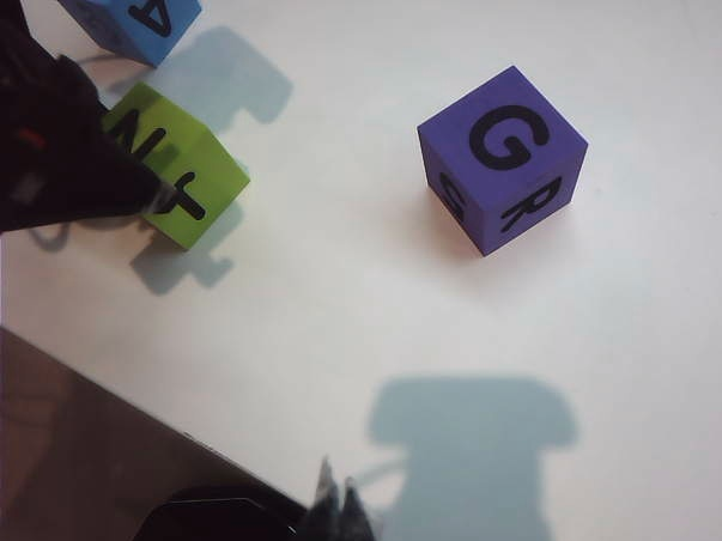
TCP correction for the blue block at <139, 30> = Left by 139 millimeters, up by 43 millimeters
tool tip to the blue block at <139, 30> along axis = 276 millimeters
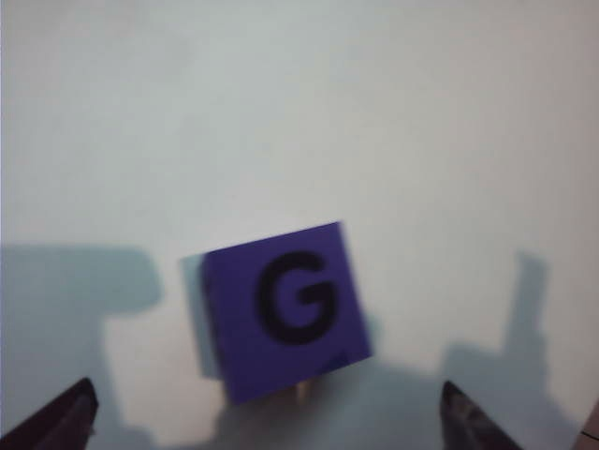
tool tip to the purple block at <287, 323> along axis = 45 millimeters
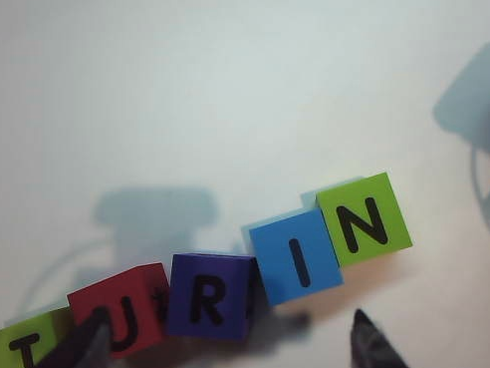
tool tip to the purple block at <212, 285> along axis = 146 millimeters
